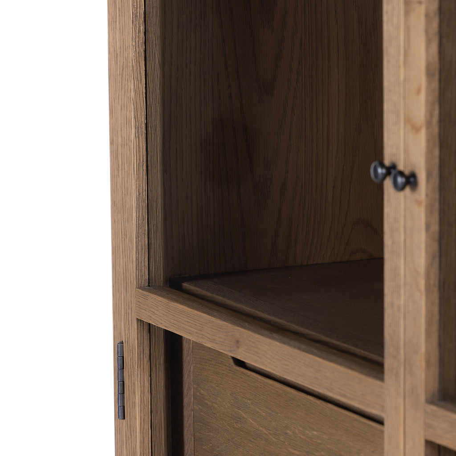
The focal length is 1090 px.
What depth does the camera see the second black knob near (402, 180) at in inches? No need to be exact. Tell me briefly. Approximately 36 inches.
Work out how far the spot at pixel (427, 244) is from the second black knob near (402, 180). (Unit: inches) No need to be exact. Answer in a sentence. The distance is about 2 inches.
Give me the range from the camera to the spot at pixel (432, 204). (Unit: inches) No need to be exact. Tell me briefly. 36 inches, roughly.
The spot at pixel (165, 225) from the spot at pixel (399, 211), distance in inches? No need to be exact. Answer in a sentence. I'd say 19 inches.
So how far away from us is the spot at pixel (427, 244) in this picture in inches? No need to be exact. Tell me briefly. Looks like 36 inches.
